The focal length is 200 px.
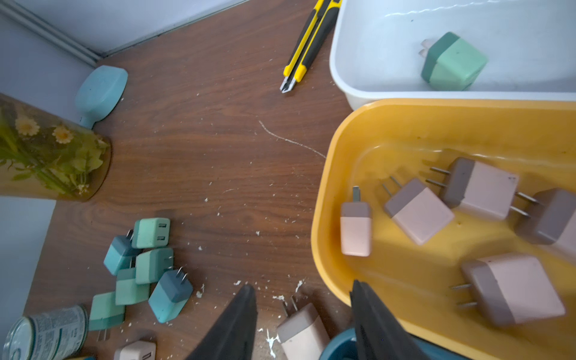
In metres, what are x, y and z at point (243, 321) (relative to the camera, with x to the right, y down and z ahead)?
(-0.021, 0.051, 0.079)

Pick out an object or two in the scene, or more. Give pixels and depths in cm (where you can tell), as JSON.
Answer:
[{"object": "yellow box", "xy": [324, 199], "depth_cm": 18.8}, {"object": "pale blue lid", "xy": [101, 90], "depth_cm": 49.9}, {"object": "white box", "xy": [346, 68], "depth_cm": 23.8}, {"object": "tin can", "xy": [46, 330]}]

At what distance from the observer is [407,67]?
0.835ft

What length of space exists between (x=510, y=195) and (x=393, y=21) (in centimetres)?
22.8

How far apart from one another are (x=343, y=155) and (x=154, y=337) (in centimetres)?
36.2

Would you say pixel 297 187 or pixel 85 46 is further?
pixel 85 46

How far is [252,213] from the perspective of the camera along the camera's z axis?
0.287m

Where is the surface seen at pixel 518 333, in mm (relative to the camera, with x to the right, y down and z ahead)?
(173, 111, 157)

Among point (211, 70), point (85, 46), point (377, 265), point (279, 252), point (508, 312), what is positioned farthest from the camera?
point (85, 46)

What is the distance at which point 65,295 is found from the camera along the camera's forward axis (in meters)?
0.388

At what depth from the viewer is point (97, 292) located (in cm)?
36.0

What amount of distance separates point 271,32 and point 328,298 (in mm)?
416

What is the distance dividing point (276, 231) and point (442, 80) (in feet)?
0.803

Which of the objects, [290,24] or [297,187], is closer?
[297,187]

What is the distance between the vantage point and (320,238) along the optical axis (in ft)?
0.598

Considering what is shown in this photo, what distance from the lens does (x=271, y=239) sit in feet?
0.875

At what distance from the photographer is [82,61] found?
0.572m

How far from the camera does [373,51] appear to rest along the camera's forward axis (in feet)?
0.905
